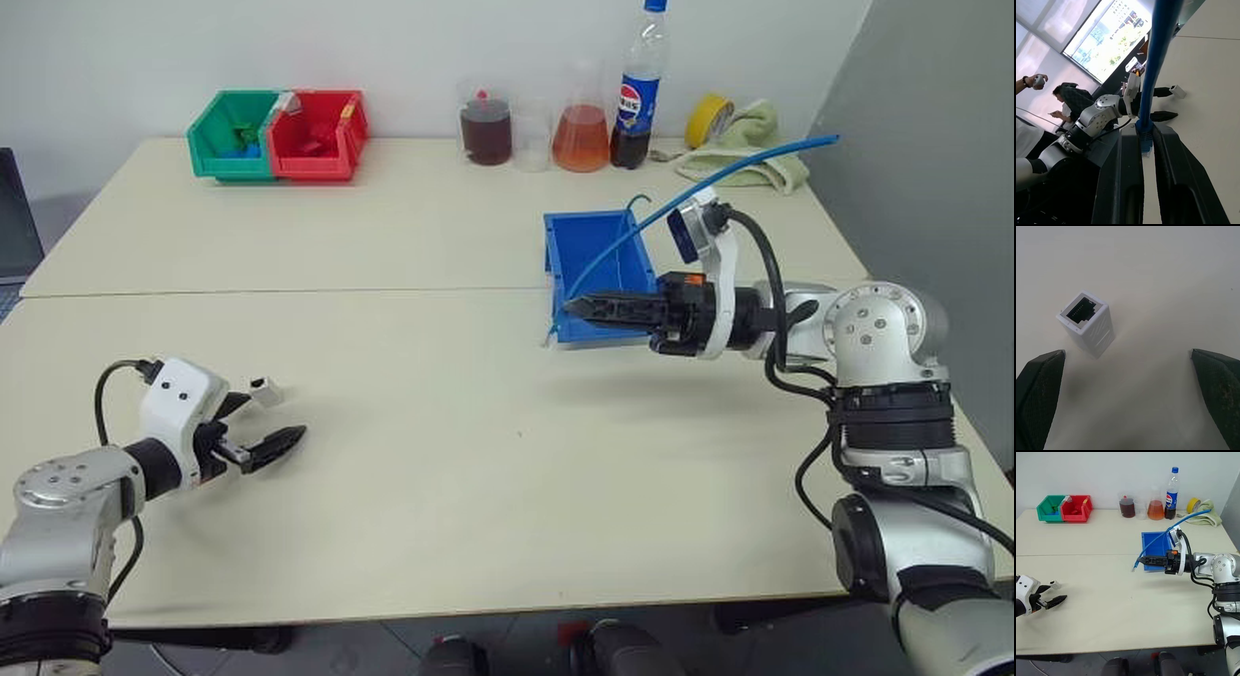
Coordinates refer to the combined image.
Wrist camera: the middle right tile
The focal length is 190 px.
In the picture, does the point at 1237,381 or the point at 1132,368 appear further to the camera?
the point at 1132,368

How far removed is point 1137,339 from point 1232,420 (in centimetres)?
6.3

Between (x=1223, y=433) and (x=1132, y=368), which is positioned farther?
(x=1132, y=368)

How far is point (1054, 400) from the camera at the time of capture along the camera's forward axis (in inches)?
3.15

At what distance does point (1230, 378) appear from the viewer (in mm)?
70

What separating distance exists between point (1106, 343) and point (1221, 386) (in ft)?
0.199

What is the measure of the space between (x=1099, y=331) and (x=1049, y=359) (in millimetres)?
28

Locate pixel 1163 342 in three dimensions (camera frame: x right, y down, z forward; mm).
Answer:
(21, 2, 113)

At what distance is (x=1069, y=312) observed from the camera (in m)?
0.086

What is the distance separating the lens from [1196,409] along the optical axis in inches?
3.83

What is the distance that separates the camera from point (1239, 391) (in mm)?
65

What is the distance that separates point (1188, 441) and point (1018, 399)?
0.080 metres

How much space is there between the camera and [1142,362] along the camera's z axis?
0.353ft

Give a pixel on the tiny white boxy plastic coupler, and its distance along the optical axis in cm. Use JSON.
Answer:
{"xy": [1087, 322], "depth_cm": 8.3}

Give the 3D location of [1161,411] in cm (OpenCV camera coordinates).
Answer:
(1.7, 3.8, 9.6)

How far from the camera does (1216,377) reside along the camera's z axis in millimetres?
78

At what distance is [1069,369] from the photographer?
0.346ft
